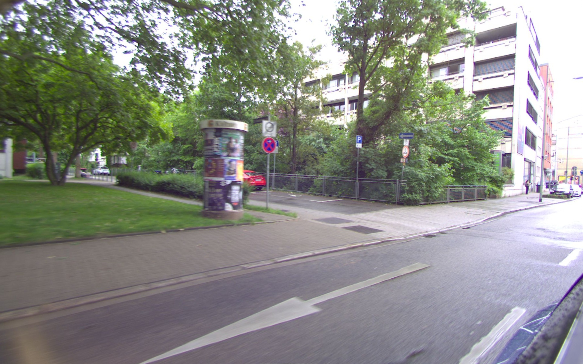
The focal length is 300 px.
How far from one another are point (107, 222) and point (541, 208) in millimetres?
20172

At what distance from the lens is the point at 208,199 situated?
8.85 meters

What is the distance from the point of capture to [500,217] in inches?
514

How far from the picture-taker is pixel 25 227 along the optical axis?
6.05m

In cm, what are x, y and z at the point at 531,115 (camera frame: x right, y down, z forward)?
(2847, -709, 3522)

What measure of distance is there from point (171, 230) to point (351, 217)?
622cm

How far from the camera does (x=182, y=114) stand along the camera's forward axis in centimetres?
3136

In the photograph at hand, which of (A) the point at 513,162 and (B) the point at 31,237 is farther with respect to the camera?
(A) the point at 513,162

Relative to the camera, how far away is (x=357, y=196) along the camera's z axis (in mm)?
18492

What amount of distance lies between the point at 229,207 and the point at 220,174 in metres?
0.97

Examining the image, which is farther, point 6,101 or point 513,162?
point 513,162

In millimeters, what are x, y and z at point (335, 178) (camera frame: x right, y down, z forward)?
(2978, -17, 18653)

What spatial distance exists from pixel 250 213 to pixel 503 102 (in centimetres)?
3209

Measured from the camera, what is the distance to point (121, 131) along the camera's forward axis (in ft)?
80.6

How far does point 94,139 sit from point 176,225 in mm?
16090

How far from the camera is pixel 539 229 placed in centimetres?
977

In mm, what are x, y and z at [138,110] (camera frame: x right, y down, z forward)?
(-11114, -4856, 22376)

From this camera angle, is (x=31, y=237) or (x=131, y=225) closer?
(x=31, y=237)

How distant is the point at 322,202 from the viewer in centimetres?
1504

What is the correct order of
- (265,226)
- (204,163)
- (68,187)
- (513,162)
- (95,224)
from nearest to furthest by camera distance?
(95,224) < (265,226) < (204,163) < (68,187) < (513,162)

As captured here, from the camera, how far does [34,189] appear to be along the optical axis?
15.0 metres

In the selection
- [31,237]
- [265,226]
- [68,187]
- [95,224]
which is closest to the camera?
[31,237]

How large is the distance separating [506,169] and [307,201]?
21793 millimetres
